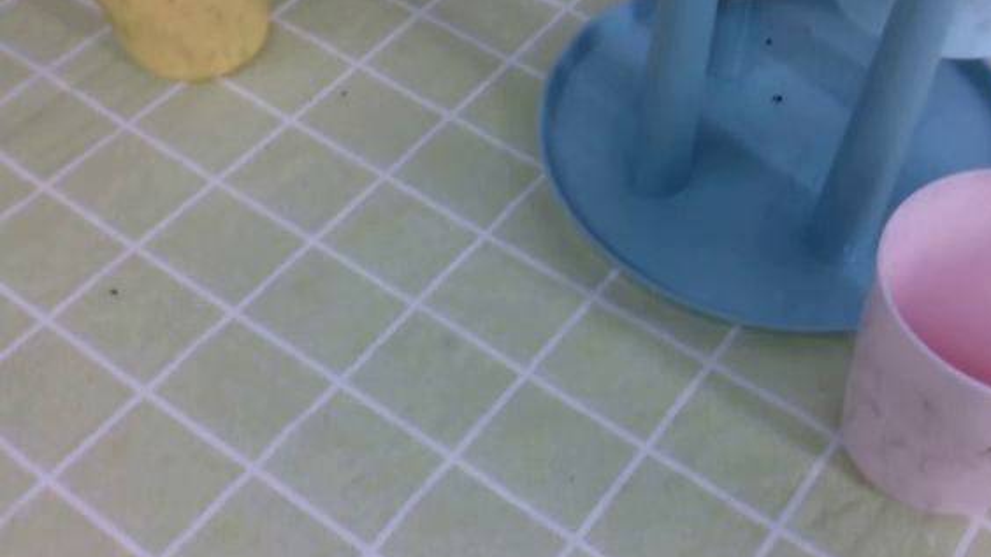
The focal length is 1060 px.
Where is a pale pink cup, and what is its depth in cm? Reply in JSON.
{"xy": [990, 366], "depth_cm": 34.4}
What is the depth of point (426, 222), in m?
0.393
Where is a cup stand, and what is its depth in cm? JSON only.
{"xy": [735, 143], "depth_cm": 41.8}
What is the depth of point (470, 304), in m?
0.374
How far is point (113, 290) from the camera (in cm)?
37.3
